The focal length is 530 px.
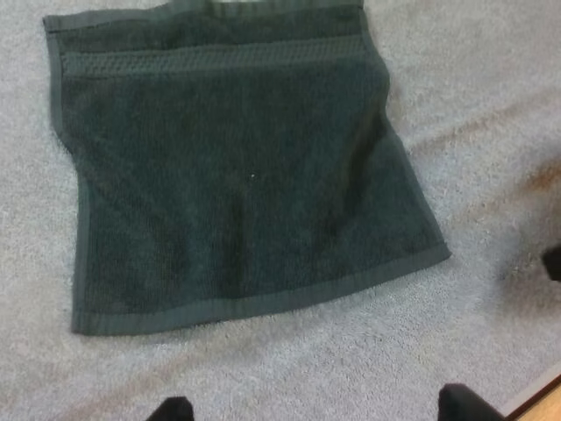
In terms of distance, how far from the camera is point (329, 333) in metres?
0.375

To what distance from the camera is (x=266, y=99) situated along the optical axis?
0.437 m

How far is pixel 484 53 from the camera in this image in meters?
0.493

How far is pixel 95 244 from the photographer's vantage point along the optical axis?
36.5 centimetres

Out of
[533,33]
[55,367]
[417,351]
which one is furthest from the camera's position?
[533,33]

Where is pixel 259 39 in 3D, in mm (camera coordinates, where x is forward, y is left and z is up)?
(458, 28, 153)

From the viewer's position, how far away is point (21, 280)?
0.350 meters

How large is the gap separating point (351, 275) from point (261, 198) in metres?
0.088

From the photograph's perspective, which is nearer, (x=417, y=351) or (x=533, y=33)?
(x=417, y=351)

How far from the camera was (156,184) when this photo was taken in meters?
0.390

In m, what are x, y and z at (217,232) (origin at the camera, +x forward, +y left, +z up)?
(0.385, 0.053, -0.009)

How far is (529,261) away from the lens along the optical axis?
422 millimetres

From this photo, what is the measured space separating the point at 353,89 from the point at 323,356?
0.221m

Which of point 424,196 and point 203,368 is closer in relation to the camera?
point 203,368

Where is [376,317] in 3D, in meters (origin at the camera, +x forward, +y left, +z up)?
(0.385, -0.061, -0.071)

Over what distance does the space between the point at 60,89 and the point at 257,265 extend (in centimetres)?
20.0

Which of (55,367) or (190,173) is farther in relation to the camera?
(190,173)

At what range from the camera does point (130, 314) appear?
13.88 inches

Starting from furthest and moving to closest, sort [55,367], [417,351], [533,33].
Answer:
[533,33]
[417,351]
[55,367]

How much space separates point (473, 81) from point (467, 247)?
6.27 inches

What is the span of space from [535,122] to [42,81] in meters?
0.407

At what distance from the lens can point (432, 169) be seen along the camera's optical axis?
43.8 cm

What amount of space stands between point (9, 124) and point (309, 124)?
8.77 inches
